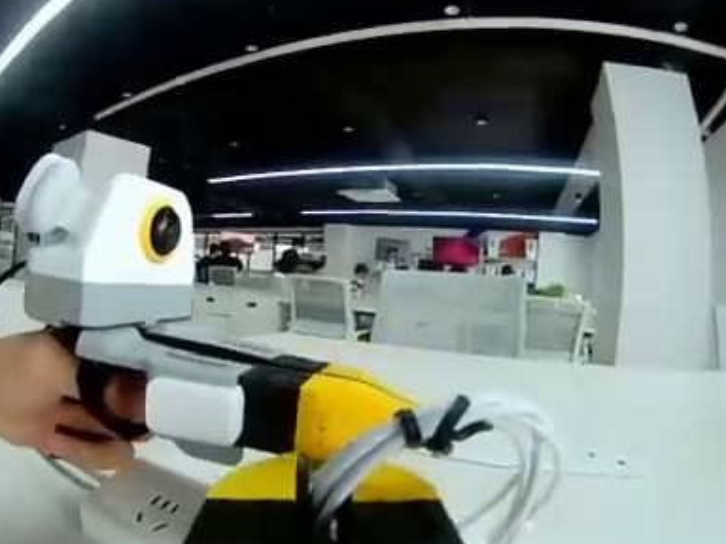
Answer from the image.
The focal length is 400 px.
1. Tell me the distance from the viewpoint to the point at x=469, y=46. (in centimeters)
260.2 centimeters
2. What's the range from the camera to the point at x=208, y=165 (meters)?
4.958 meters
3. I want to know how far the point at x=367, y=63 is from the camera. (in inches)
118.0 inches
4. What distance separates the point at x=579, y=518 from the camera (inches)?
8.1 inches
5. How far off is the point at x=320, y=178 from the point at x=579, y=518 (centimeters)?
479.1 centimeters
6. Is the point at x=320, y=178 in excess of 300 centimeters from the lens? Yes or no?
Yes
